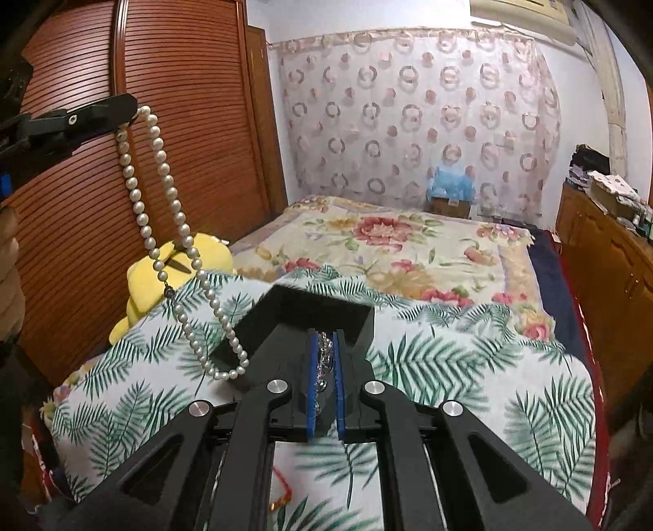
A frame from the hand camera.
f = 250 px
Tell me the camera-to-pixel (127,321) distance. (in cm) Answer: From where the picture was taken, pixel (127,321) is about 59.1 cm away.
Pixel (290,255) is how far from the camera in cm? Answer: Pixel (290,255) has a depth from the camera of 100.6 cm.
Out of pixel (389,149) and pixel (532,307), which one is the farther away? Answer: Comparing how far pixel (389,149) and pixel (532,307) are from the camera, the farther is pixel (389,149).
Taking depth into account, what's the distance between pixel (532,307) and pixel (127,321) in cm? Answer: Pixel (127,321) lies at a distance from pixel (532,307) of about 128.9 cm.
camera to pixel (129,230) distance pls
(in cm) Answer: The camera is separated from pixel (129,230) by 70.7 cm.
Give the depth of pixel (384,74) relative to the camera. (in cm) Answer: The camera is separated from pixel (384,74) by 141.2 cm.
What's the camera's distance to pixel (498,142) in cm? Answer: The camera is separated from pixel (498,142) by 132.9 cm.
